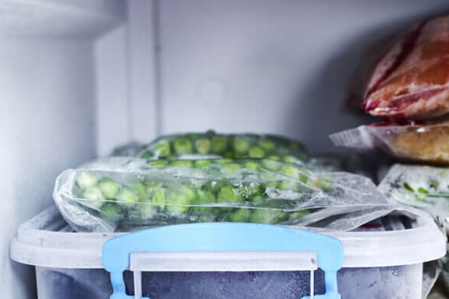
I want to know how far the transparent plastic bag at pixel (212,193) is from the plastic container lid at pixel (358,244). Round it. -> 8 cm
Let me know the depth of the transparent plastic bag at pixel (212,193). Round it. -> 52 cm
Figure out the length of the blue plastic handle. Round it. -> 11 cm
